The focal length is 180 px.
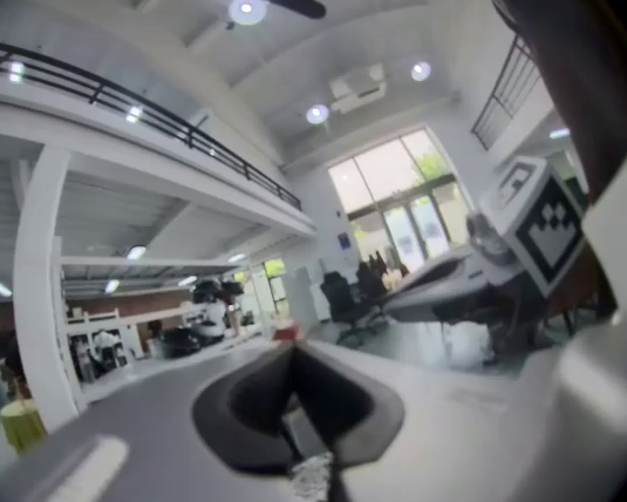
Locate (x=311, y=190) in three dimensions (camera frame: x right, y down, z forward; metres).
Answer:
(-0.054, -1.962, 5.561)

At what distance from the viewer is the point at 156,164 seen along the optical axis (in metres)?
1.059

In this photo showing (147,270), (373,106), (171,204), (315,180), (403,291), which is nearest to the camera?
(403,291)

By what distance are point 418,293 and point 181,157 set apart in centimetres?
189.4

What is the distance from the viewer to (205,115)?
2561 mm

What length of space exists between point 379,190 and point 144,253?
19.308 feet

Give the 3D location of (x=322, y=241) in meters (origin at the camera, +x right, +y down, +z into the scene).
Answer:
(0.292, -0.307, 5.419)

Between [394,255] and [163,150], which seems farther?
[394,255]

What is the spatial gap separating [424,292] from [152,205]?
2601mm

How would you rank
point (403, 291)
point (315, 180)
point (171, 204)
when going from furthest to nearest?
point (315, 180) > point (171, 204) > point (403, 291)

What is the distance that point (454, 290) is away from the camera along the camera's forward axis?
0.408 feet

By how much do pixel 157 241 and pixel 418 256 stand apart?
5.929 meters

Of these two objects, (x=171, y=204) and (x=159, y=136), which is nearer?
(x=159, y=136)

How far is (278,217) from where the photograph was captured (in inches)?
104.81

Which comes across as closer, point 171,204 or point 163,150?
point 163,150

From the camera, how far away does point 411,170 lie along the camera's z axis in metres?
4.680

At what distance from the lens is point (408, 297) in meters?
0.158

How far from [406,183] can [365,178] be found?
3.986 ft

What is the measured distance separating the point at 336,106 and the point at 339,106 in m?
0.063

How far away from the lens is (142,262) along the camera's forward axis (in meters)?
0.837

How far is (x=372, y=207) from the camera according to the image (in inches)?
201.39

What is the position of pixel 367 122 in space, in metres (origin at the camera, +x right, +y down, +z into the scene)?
(1.523, -3.433, 4.111)

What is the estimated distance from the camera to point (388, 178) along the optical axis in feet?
16.161
